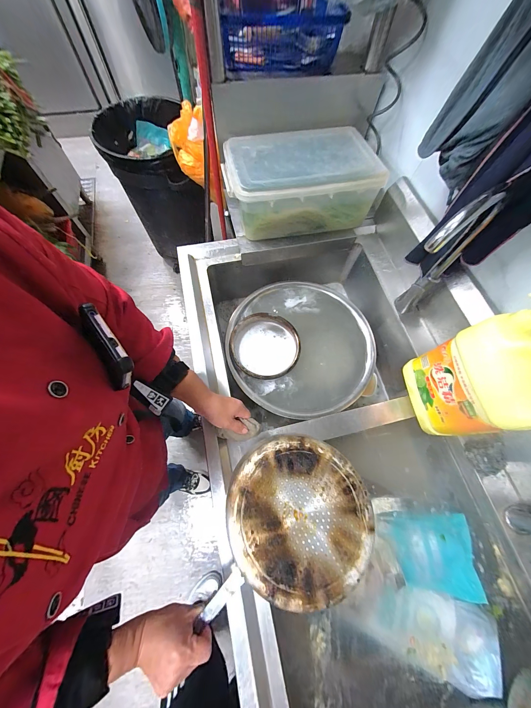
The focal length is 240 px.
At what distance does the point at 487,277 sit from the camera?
57.0 centimetres

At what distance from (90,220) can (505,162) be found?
2334 millimetres

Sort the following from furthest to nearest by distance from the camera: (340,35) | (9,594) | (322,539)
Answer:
(340,35)
(322,539)
(9,594)

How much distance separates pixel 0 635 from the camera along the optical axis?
0.496ft

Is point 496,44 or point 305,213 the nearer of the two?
point 496,44

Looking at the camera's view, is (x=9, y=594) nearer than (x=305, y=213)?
Yes

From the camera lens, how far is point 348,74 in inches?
24.93

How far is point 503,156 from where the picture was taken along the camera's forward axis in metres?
0.410

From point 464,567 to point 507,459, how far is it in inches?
10.38

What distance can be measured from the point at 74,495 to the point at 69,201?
2.066m

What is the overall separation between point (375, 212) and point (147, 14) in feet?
5.143

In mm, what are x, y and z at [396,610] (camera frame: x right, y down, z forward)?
(287, 562, 536)

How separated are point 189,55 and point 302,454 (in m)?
1.876

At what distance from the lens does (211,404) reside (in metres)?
0.450

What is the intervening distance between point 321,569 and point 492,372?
0.422 metres

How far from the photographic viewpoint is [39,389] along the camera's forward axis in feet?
0.589

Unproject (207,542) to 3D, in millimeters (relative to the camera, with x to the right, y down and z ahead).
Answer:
(-273, 892, 1159)

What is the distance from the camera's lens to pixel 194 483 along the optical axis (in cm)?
118.5

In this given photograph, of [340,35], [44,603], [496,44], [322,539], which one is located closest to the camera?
[44,603]

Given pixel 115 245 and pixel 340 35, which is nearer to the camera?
pixel 340 35

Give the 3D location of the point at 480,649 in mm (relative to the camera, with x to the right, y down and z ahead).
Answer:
(433, 596, 494)

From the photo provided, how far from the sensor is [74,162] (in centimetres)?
188.9

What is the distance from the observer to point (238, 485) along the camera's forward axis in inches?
13.76
